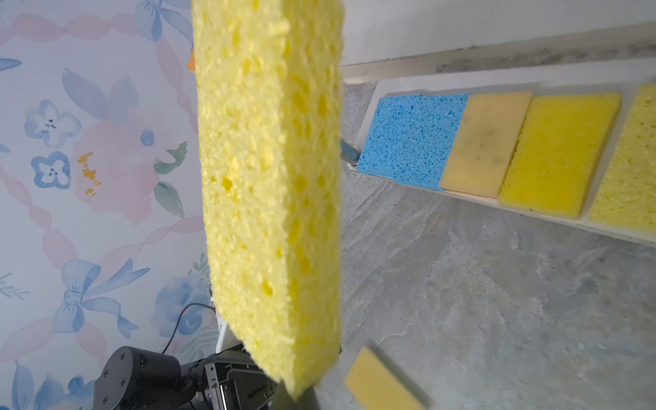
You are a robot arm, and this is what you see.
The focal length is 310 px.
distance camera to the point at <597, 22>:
107 millimeters
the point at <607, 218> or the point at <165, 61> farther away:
the point at <165, 61>
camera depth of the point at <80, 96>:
505 millimeters
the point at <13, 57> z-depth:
439 millimeters
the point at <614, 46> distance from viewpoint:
109 millimeters
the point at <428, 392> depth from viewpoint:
433 millimeters
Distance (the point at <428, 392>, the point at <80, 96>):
713 millimeters
